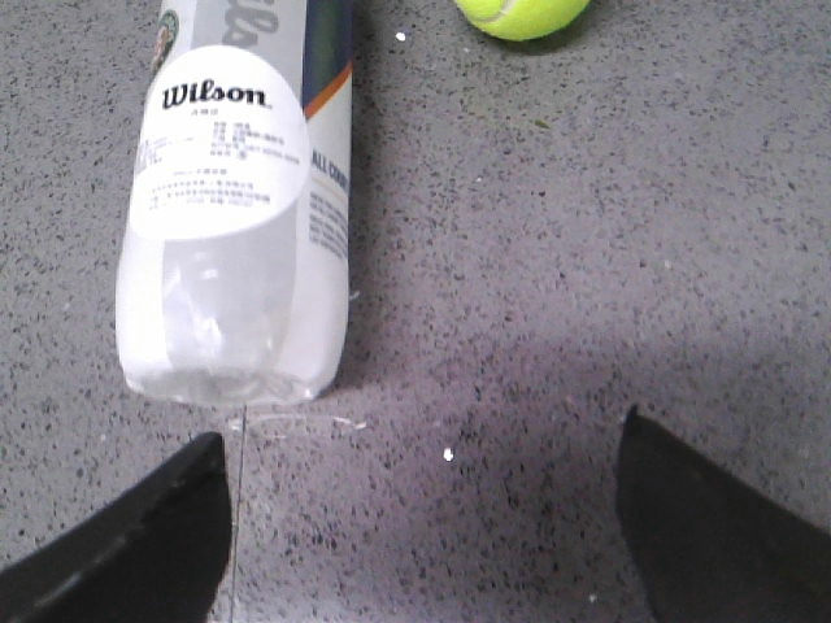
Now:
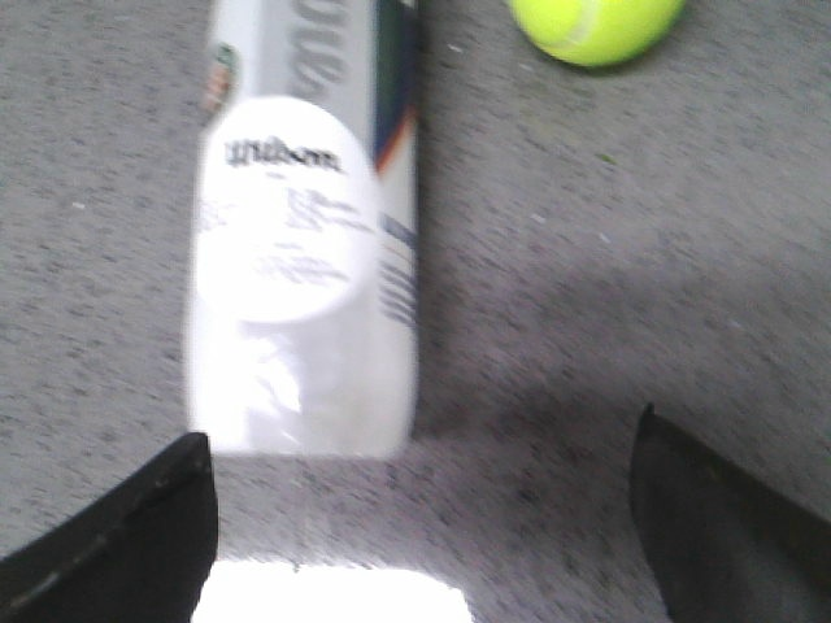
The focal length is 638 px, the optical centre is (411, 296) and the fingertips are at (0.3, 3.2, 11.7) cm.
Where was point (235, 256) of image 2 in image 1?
[166, 187]
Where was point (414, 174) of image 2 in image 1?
[350, 127]
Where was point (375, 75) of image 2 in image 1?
[308, 29]
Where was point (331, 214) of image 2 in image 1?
[257, 143]
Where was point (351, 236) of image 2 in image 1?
[274, 163]
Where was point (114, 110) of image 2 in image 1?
[75, 104]
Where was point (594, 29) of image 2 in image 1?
out of view
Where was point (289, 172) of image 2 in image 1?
[220, 108]
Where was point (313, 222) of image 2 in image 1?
[239, 150]
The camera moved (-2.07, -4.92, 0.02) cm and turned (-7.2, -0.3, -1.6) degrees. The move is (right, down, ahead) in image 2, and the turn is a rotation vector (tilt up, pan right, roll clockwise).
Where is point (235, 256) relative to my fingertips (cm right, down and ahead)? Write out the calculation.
Same point in image 1: (166, 187)
Lens distortion: small
Without the rotation = (166, 187) rotated by (7.2, 0.3, 1.6) degrees = (167, 95)
Shift in y = 95 - 256 = -161 px
Pixels from centre = 95 - 296 = -201 px
Depth = (focal length · move down - pixels from centre · move ahead) / shift = (638 · (-4.92) - (-201) · 0.02) / (-161) = (-3138.96 - (-4.02)) / (-161) = -3134.94 / (-161) = 19.5 cm
Right of the camera = (x - centre x) · depth / focal length = (235 - 411) · 19.5 / 638 = -5.4 cm
Down from the camera = (y - centre y) · depth / focal length = (256 - 296) · 19.5 / 638 = -1.2 cm
From the fingertips = (right, down, depth) - fingertips = (-5.4, -1.2, 19.5) - (0.3, 3.2, 11.7) = (-5.7, -4.4, 7.8) cm
Would the fingertips close on that exact spot? no
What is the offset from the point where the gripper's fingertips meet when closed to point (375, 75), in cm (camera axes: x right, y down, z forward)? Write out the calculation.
Same point in image 1: (308, 29)
Lens distortion: small
Without the rotation = (308, 29) rotated by (7.2, 0.3, 1.6) degrees = (314, -74)
Shift in y = -74 - 75 = -149 px
Pixels from centre = -74 - 296 = -370 px
Depth = (focal length · move down - pixels from centre · move ahead) / shift = (638 · (-4.92) - (-370) · 0.02) / (-149) = (-3138.96 - (-7.4)) / (-149) = -3131.56 / (-149) = 21.0 cm
Right of the camera = (x - centre x) · depth / focal length = (375 - 411) · 21.0 / 638 = -1.2 cm
Down from the camera = (y - centre y) · depth / focal length = (75 - 296) · 21.0 / 638 = -7.3 cm
From the fingertips = (right, down, depth) - fingertips = (-1.2, -7.3, 21.0) - (0.3, 3.2, 11.7) = (-1.5, -10.5, 9.3) cm
Would the fingertips close on that exact spot? no
